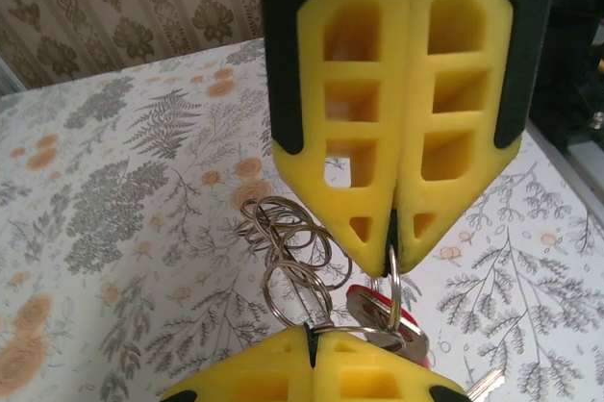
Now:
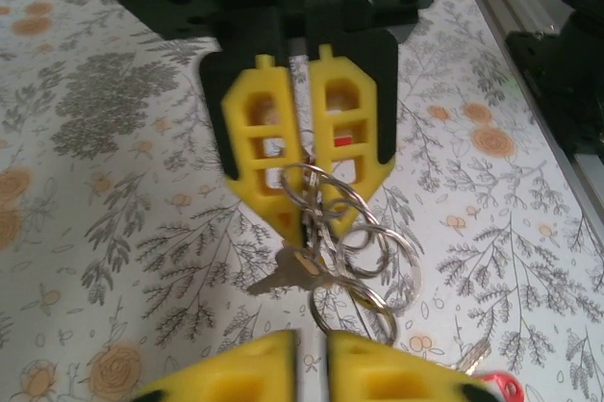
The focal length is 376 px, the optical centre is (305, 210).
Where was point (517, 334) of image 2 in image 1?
[536, 364]
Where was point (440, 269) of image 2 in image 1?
[440, 309]
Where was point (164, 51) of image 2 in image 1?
[154, 150]
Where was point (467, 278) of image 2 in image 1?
[471, 312]
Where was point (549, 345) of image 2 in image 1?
[575, 371]
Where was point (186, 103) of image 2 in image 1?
[176, 195]
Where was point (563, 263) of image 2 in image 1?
[574, 271]
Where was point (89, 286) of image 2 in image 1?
[107, 399]
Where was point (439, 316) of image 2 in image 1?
[447, 361]
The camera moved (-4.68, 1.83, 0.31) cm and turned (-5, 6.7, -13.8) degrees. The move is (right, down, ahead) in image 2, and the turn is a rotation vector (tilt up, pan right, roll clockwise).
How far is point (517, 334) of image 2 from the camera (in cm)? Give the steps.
Same point in image 1: (536, 364)
Lens distortion: small
With the camera's turn undone = (536, 364) rotated by (5, -6.7, 13.8) degrees = (438, 361)
Parallax in x = 438 - 517 = -79 px
Pixels from centre = 438 - 305 = 133 px
Depth = (focal length * move right - pixels from centre * move ahead) / parallax = (376 * (-4.68) - 133 * 0.31) / (-79) = (-1759.68 - 41.23) / (-79) = -1800.91 / (-79) = 22.8 cm
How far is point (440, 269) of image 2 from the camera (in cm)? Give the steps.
Same point in image 1: (440, 309)
Lens distortion: small
With the camera's turn undone = (440, 309) rotated by (5, -6.7, 13.8) degrees = (368, 295)
Parallax in x = 368 - 440 = -72 px
Pixels from centre = 368 - 305 = 63 px
Depth = (focal length * move right - pixels from centre * move ahead) / parallax = (376 * (-4.68) - 63 * 0.31) / (-72) = (-1759.68 - 19.53) / (-72) = -1779.21 / (-72) = 24.7 cm
